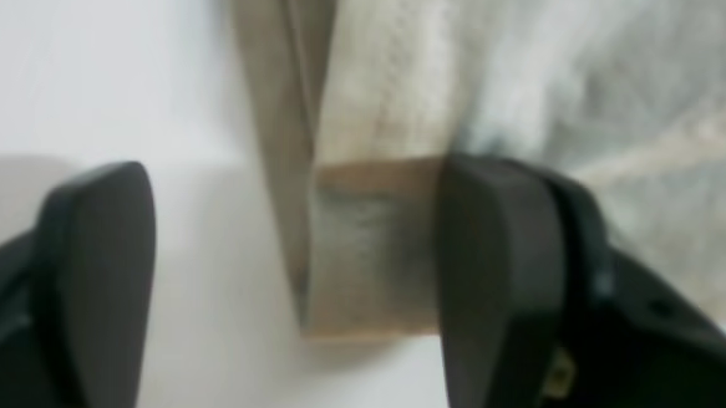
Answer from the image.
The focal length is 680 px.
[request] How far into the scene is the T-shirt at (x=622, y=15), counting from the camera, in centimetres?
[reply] Looks like 11.5 cm.
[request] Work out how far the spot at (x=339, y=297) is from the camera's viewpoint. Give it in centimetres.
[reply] Somewhere near 12.7 cm.
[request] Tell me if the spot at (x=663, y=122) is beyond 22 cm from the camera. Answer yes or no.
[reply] no
